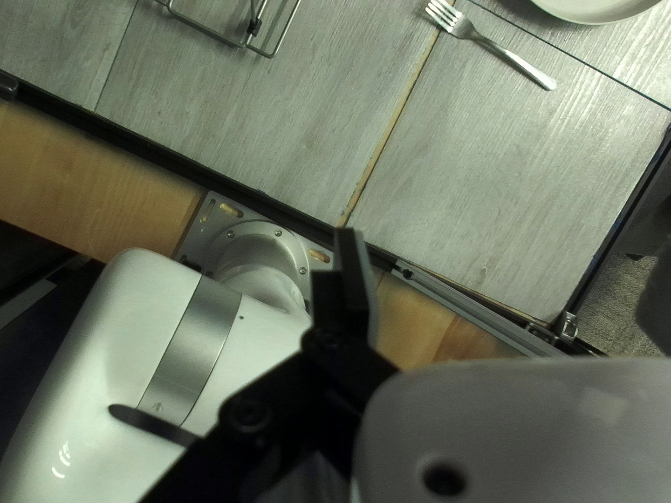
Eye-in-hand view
Input: does the point at x=464, y=376 exceed 3 centimeters in distance from the camera
Write 1 for yes and 0 for no.
Output: 1
Input: does the point at x=132, y=420 exceed 69 centimeters in distance from the camera
Write 1 for yes and 0 for no.
Output: 0
Input: does the point at x=58, y=372 exceed 44 centimeters in distance from the camera
Write 1 for yes and 0 for no.
Output: 0
Input: does the point at x=401, y=246 exceed 40 centimeters in distance from the camera
Write 1 for yes and 0 for no.
Output: 1
Input: does the point at x=590, y=152 exceed 80 centimeters in distance from the camera
Write 1 for yes and 0 for no.
Output: 0
Input: does the point at x=203, y=451 exceed 20 centimeters in distance from the camera
Write 1 for yes and 0 for no.
Output: 0
Input: From the camera, how far is the point at x=96, y=478, in cm?
Output: 28.4 centimeters.
Input: I'm wondering how far the point at x=464, y=376 is from the point at x=96, y=478. Use cm.
Output: 28.2 centimeters.
